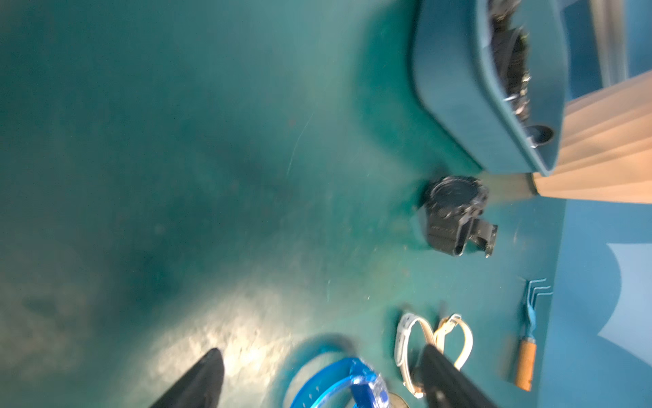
Query: Gripper needs to face the chunky black watch seen at (456, 196). What's the shift across and up/down, in centimetres?
Result: 12.4 centimeters right, 0.6 centimeters up
Query: Give the horizontal offset in the image from the fingertips to the blue-dialled watch seen at (347, 373). I need it in centimetres.
Result: 1.8 centimeters right
Query: How far forward along the approach axis does the blue-dialled watch seen at (347, 373) sit relative to the gripper's fingertips, in centimetres?
Result: Approximately 3.9 centimeters
Query: The chunky black watch seen at (456, 196) — how far ahead of the fingertips along the approach axis, in centimetres?
Result: Approximately 13.3 centimeters
Query: camera image wise should i go up or down to be aiming at the blue-dialled watch seen at (347, 373)
Result: Down
